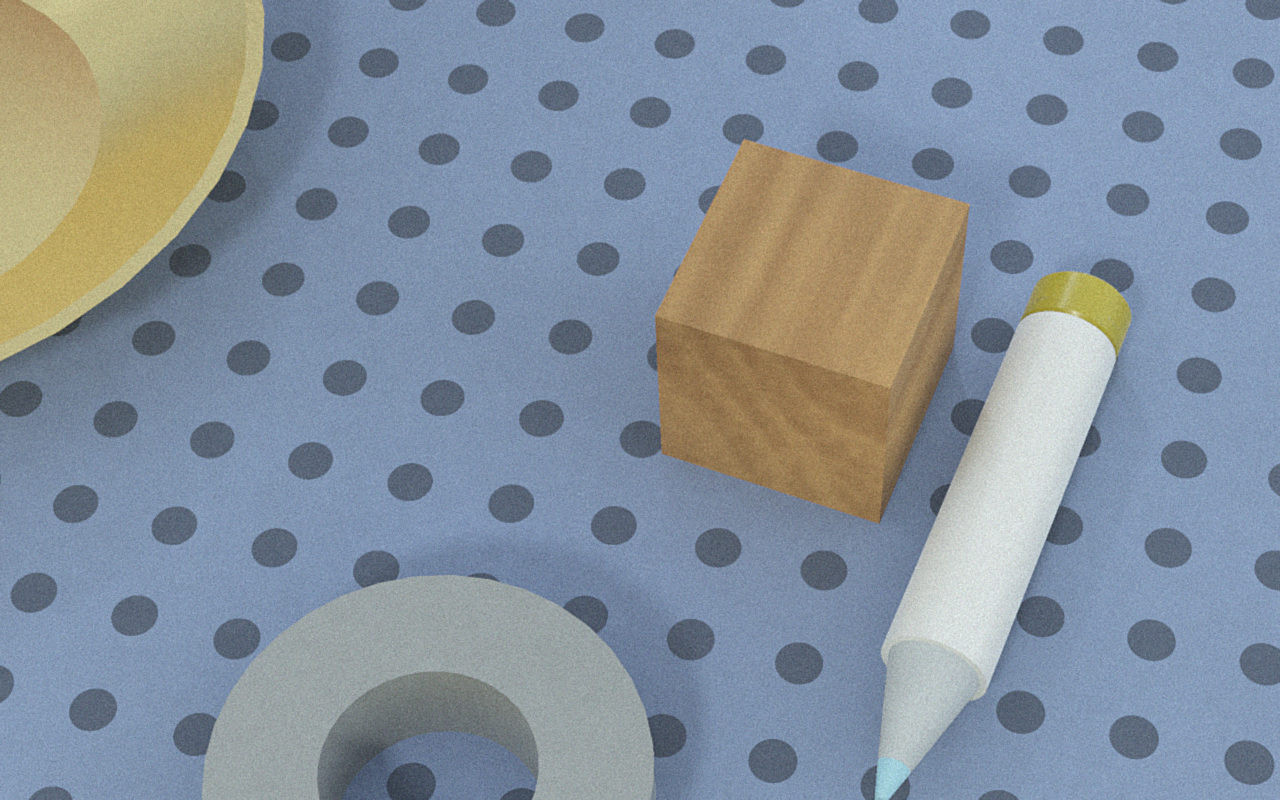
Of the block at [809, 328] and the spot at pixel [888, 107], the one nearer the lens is the block at [809, 328].
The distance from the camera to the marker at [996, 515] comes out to 387 millimetres.
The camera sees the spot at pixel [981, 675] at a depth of 378 millimetres.
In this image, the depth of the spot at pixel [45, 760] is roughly 388 millimetres.
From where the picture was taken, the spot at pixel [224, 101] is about 435 millimetres away.
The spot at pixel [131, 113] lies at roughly 454 millimetres from the camera.
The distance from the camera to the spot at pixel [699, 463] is 414 millimetres.
